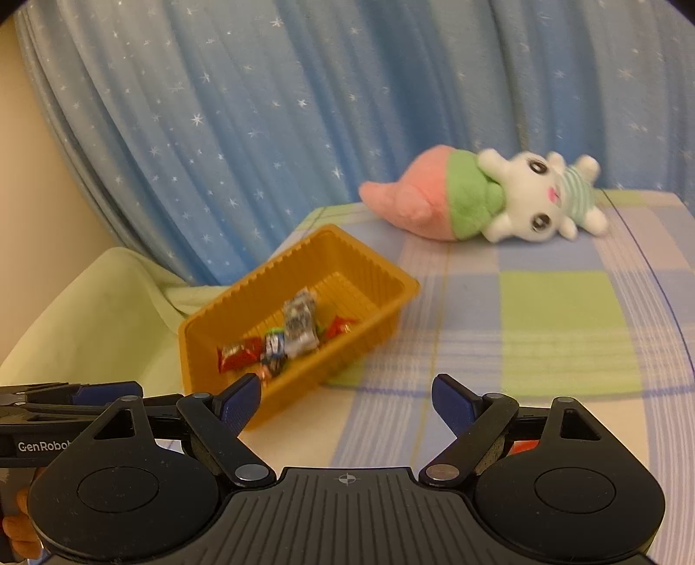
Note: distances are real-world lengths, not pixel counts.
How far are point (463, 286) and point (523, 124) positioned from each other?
0.356 meters

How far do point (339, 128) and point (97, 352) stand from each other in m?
1.081

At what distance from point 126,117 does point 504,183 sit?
42.39 inches

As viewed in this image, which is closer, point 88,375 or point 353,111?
point 353,111

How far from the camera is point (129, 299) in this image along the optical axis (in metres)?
1.030

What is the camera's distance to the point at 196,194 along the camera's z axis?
3.102 ft

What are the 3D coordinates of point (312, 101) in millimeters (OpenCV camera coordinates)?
(-70, -411, 580)

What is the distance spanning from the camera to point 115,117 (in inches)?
28.50

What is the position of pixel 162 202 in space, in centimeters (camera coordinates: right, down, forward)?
(-63.4, -33.7, 95.4)

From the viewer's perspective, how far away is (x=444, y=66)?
1.626 feet

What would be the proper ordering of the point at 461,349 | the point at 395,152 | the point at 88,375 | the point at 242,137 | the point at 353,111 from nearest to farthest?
the point at 461,349, the point at 353,111, the point at 395,152, the point at 242,137, the point at 88,375

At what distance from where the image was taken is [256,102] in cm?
62.3

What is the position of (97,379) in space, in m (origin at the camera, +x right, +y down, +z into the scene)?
(-0.906, 0.286, 0.899)

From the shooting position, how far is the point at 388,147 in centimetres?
62.8

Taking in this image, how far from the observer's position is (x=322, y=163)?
0.687m

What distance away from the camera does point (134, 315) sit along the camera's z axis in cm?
104.9

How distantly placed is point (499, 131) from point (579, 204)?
20.7cm

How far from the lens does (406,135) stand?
0.612 meters

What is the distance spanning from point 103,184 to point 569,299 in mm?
1455

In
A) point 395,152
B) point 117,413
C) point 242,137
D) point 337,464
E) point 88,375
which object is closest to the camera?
point 117,413

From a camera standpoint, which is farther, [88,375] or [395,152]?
[88,375]

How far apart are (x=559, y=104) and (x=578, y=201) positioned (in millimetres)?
268

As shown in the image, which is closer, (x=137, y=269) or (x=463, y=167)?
(x=463, y=167)
